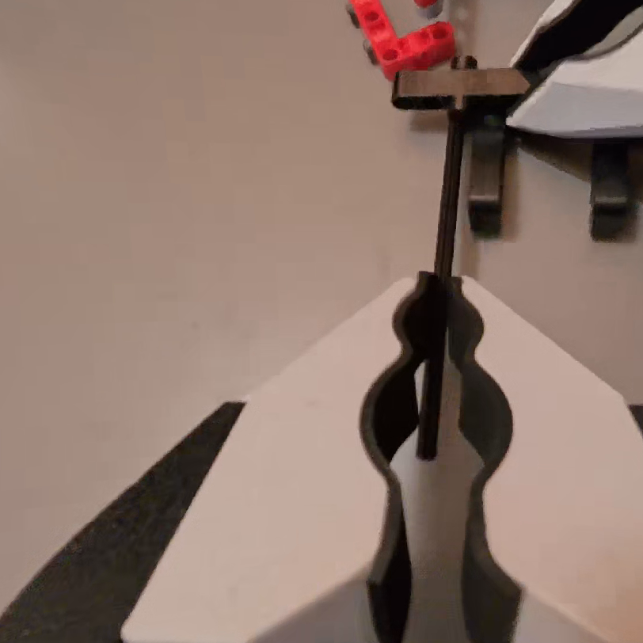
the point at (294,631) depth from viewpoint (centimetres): 6.6
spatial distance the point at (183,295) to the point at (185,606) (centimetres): 12.9
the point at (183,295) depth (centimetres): 19.1
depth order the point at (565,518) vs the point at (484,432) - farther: point at (484,432)
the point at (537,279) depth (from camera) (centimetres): 16.1
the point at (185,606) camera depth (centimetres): 7.0
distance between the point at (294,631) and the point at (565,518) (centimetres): 3.4
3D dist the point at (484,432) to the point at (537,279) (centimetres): 7.5
